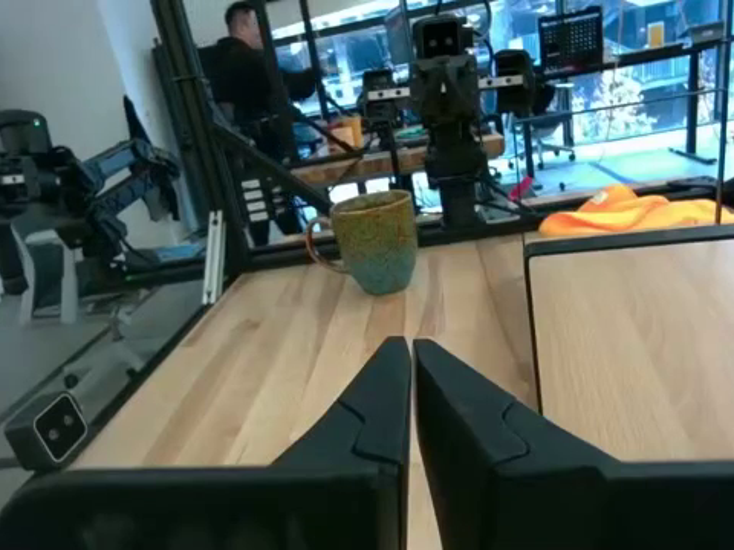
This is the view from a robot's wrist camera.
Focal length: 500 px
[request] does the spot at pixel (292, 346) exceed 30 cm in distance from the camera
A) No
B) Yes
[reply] B)
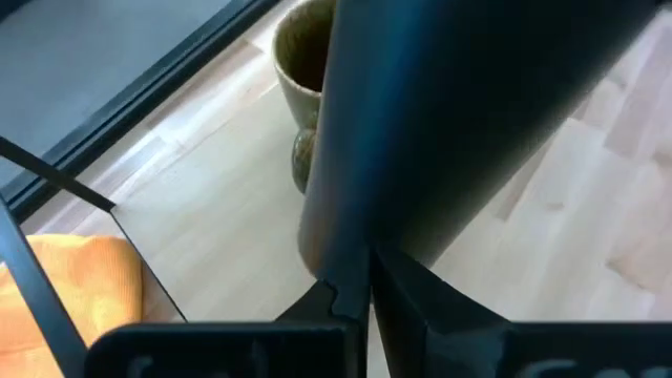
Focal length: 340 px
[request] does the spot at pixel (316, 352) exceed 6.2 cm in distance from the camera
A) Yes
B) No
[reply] B)
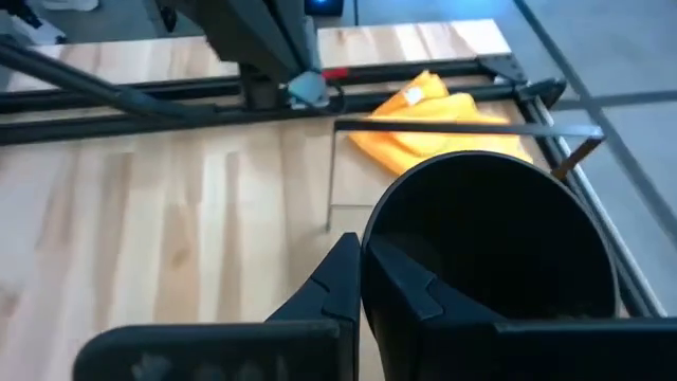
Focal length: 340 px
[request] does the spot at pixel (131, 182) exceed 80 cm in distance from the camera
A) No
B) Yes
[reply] A)
